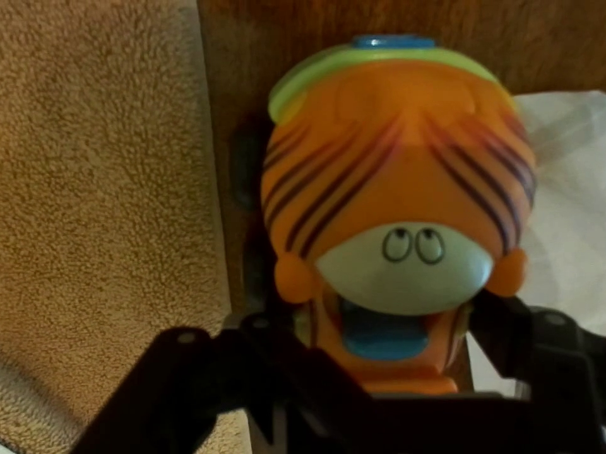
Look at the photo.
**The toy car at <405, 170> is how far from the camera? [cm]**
11.6

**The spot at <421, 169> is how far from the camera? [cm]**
11.7

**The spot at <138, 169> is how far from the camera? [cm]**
16.5

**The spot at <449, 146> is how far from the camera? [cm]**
11.7

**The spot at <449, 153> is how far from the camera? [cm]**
11.7

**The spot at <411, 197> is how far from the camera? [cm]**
11.7

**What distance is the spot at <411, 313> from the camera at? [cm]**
12.5

